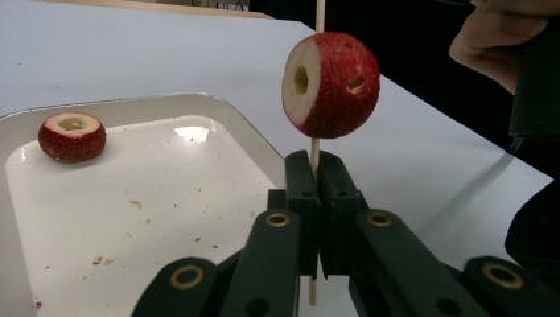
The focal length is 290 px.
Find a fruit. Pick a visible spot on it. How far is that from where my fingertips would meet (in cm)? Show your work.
Where the fingertips would meet: pixel (306, 175), depth ≈ 11.2 cm
Fruit: pixel (332, 71), depth ≈ 6.9 cm
Ahead = object depth - fingertip depth = 6.9 - 11.2 = -4.3 cm
Right of the fingertips ≈ 0.2 cm
Down from the fingertips ≈ -2.7 cm
Distance = √(ahead² + right² + down²) = √((-4.3)² + 0.2² + (-2.7)²) = 5.1 cm
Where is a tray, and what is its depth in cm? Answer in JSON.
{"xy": [135, 209], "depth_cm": 15.5}
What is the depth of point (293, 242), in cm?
6.1
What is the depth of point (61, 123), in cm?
16.1
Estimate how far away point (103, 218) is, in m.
0.146
